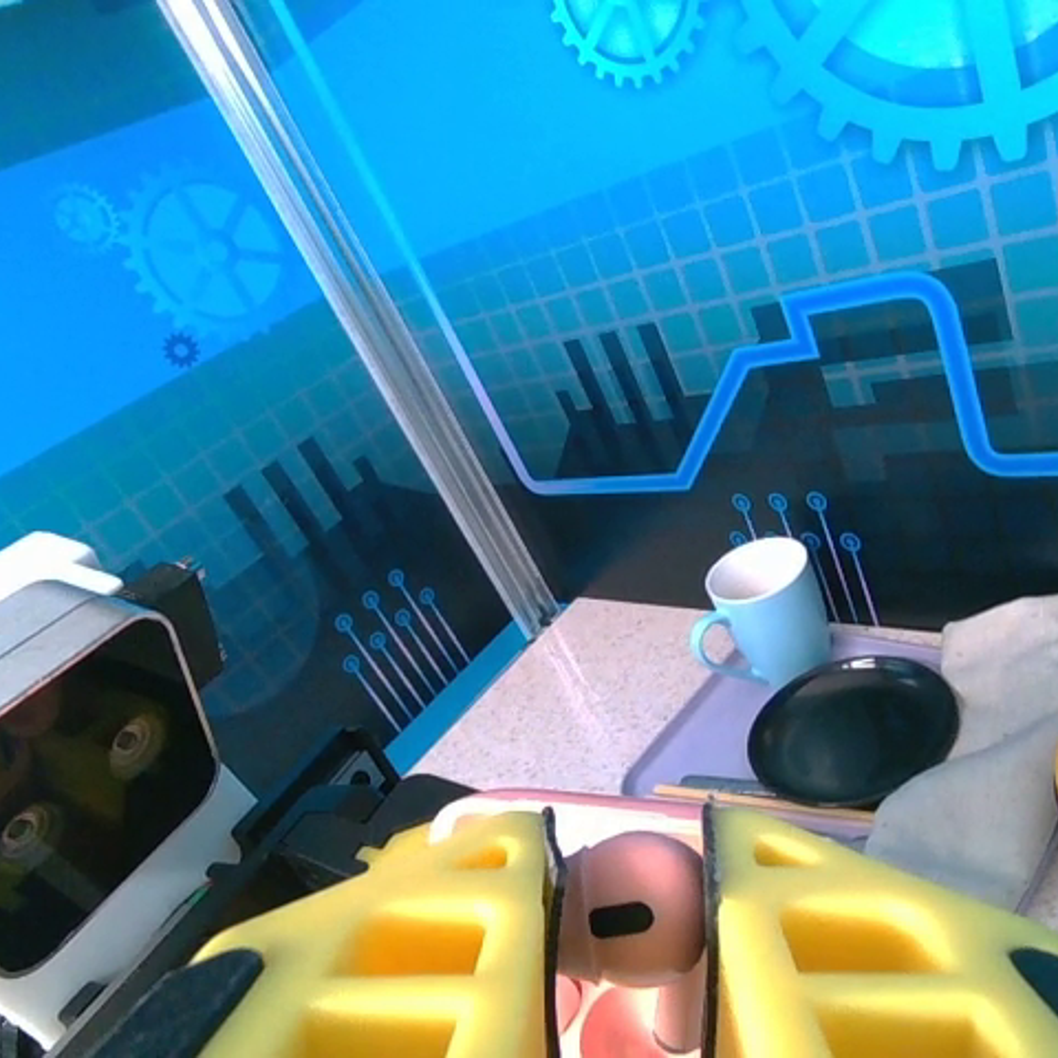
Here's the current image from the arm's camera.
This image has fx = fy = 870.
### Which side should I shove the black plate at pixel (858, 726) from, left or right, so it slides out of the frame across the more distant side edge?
Right

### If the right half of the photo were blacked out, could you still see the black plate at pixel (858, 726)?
No

